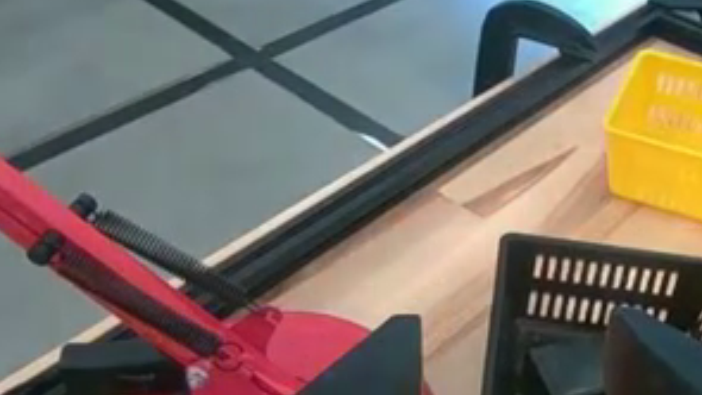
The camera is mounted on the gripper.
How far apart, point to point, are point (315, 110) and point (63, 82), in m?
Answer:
0.7 m
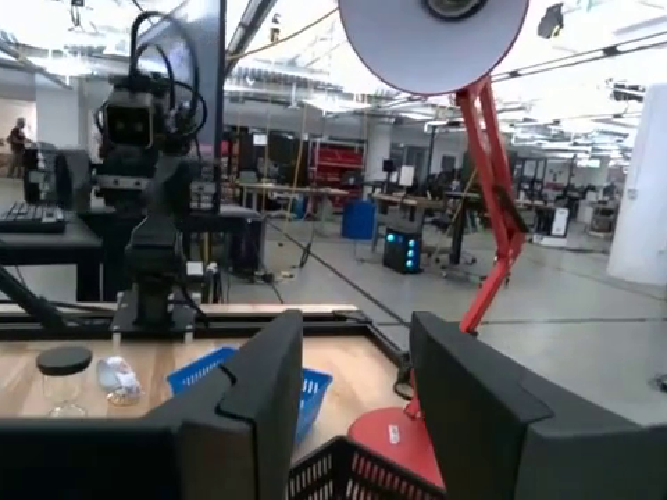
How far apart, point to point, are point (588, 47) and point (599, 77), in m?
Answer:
0.5 m
